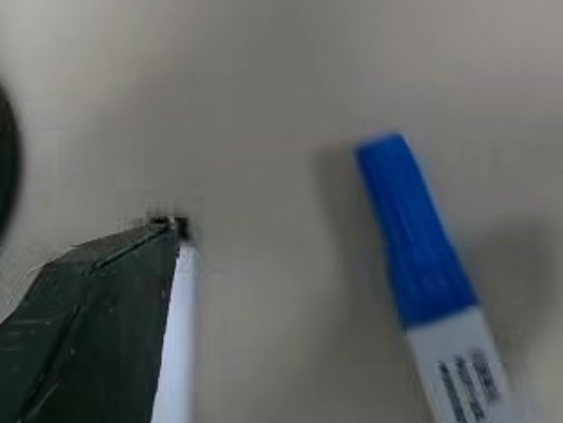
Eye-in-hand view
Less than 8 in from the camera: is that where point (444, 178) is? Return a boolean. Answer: True
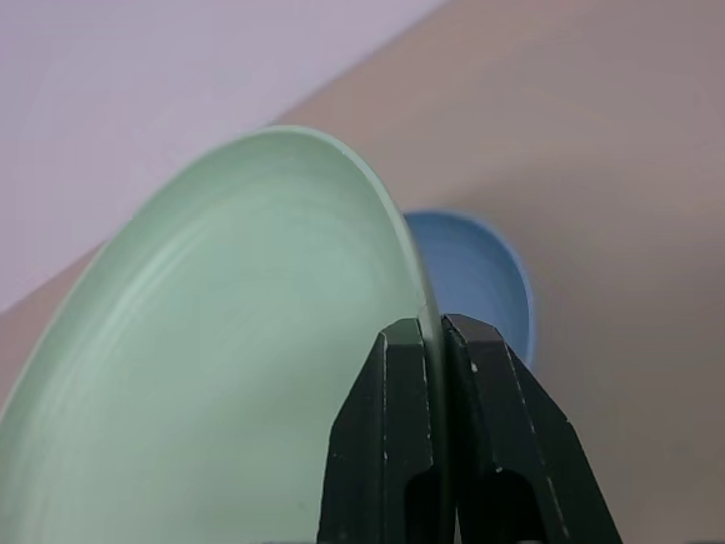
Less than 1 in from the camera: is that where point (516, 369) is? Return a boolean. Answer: False
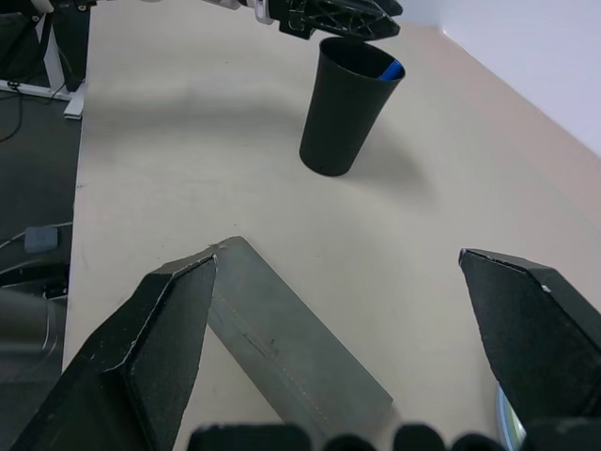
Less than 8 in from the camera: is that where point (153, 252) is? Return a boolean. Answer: False
